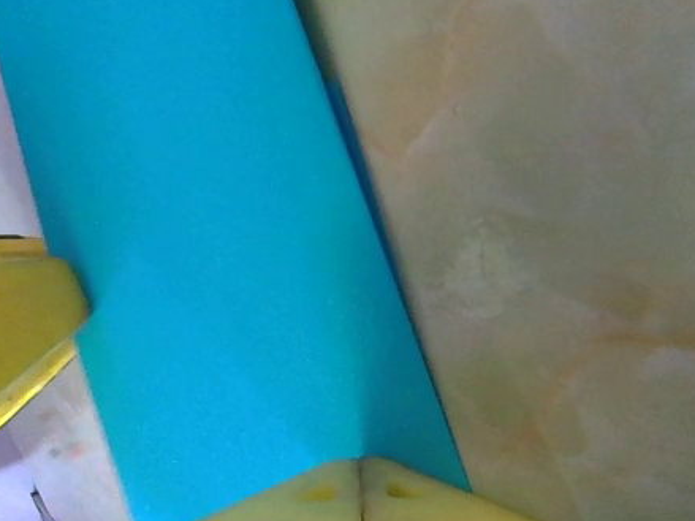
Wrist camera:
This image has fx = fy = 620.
> Which is farther away in this picture, the surface at column 243, row 174 or the surface at column 8, row 209?
[A] the surface at column 243, row 174
[B] the surface at column 8, row 209
[B] the surface at column 8, row 209
> Which is farther away in this picture, the paper at column 189, row 184 or the surface at column 87, row 304?
[A] the surface at column 87, row 304
[B] the paper at column 189, row 184
[A] the surface at column 87, row 304
> Which is farther away in this picture, the surface at column 133, row 423 or the surface at column 68, row 3?
[A] the surface at column 133, row 423
[B] the surface at column 68, row 3
[A] the surface at column 133, row 423
> Compute the depth of the surface at column 22, row 265 in camera coordinates.
[A] 226 mm
[B] 37 mm
[C] 68 mm
[D] 124 mm
[D] 124 mm
> What's the distance from my viewpoint to the surface at column 68, row 227?
[A] 256 mm
[B] 131 mm
[B] 131 mm
> The surface at column 243, row 174 to the paper at column 189, row 184, how far?
15 mm
> Between the surface at column 22, row 265 and the surface at column 87, row 304, how far is it?
16 mm
